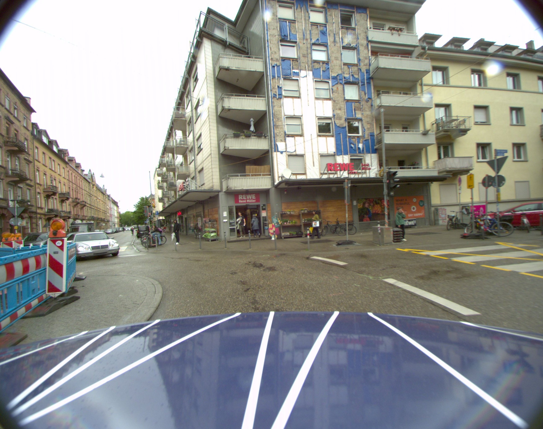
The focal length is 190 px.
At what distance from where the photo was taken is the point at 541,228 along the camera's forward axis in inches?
421

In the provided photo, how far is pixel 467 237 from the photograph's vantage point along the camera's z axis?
29.1ft

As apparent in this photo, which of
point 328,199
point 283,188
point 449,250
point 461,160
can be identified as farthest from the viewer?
point 461,160

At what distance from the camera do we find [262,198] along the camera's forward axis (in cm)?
1394

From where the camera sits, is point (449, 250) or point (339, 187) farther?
point (339, 187)

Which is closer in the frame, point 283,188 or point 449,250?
point 449,250

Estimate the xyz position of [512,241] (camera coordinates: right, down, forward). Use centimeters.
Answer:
(1055, 110, 839)

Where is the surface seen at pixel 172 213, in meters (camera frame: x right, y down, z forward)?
(-15.69, -0.41, 29.84)

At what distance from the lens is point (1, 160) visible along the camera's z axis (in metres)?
20.2

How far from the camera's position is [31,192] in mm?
25608

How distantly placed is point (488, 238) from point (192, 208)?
22243mm

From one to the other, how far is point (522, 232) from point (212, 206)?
1860 centimetres

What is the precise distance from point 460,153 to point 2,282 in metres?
24.4

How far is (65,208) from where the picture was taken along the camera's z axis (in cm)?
3640

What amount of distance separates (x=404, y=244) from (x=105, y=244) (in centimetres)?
1538

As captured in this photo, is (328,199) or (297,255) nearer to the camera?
(297,255)

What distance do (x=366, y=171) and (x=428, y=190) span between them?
23.3 ft

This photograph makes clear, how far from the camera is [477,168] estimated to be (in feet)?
53.2

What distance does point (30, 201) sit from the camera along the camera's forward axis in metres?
22.4

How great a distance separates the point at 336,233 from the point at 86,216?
61.6m

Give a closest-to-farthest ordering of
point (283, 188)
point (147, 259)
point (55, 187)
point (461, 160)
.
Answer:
point (147, 259)
point (283, 188)
point (461, 160)
point (55, 187)

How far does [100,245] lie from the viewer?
1016cm

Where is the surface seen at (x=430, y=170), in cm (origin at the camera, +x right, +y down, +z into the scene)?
(1171, -341, 1417)
